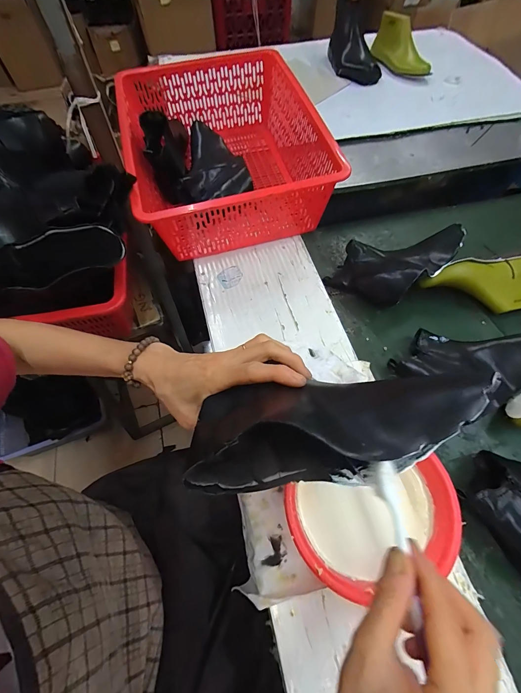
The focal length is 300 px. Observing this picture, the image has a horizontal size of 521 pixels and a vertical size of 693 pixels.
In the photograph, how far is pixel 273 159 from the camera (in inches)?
29.25

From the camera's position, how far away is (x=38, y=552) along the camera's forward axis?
7.47 inches

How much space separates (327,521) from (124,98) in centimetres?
94.8

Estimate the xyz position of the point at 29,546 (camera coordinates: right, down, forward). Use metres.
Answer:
(-0.142, 0.123, 0.187)

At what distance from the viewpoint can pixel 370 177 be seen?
77.1cm

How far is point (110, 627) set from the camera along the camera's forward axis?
217 mm

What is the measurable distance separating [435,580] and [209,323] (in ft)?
1.504

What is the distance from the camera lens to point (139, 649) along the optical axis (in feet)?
0.835

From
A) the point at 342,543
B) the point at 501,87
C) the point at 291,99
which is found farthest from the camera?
the point at 501,87

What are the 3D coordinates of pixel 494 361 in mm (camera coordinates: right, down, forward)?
(402, 26, 521)

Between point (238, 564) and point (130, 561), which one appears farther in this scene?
point (238, 564)

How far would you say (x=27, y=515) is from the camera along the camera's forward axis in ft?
0.658

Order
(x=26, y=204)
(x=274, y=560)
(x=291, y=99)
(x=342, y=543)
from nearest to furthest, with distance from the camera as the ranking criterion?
1. (x=274, y=560)
2. (x=342, y=543)
3. (x=26, y=204)
4. (x=291, y=99)

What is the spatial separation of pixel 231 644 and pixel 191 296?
90.6 centimetres

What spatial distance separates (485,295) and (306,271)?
35.2 centimetres

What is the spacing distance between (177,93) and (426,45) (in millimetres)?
930

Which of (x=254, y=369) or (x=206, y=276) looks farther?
(x=206, y=276)

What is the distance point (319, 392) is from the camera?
0.252 m

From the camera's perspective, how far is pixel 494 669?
0.604 ft

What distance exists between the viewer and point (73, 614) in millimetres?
181

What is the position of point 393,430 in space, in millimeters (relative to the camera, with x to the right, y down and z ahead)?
(88, 55, 199)

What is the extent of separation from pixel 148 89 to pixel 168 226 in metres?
0.420
